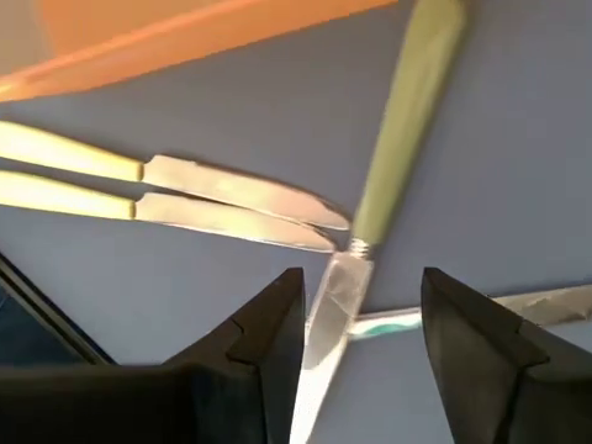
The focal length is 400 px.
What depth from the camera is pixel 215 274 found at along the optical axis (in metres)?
0.223

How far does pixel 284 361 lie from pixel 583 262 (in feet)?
0.444

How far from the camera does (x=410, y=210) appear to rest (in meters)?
0.169

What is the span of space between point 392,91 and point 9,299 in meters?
0.299

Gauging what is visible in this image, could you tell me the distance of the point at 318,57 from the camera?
6.51 inches

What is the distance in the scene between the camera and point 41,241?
269 mm

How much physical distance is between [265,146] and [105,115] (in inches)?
3.75

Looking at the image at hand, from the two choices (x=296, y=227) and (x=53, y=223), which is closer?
(x=296, y=227)

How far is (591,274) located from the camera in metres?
0.148

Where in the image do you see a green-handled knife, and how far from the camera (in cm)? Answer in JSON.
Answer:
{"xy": [410, 117], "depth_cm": 15.6}

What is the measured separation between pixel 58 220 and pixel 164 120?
0.109 meters

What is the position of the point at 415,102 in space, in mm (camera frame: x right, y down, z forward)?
(47, -47, 153)

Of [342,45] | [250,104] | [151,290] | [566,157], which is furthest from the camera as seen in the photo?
[151,290]

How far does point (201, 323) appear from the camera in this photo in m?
0.238

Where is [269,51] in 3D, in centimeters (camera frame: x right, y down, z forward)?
(-1.1, -7.4, 17.3)

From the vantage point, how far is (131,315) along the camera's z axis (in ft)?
0.850

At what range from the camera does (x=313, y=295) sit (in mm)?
200

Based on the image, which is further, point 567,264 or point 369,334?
point 369,334
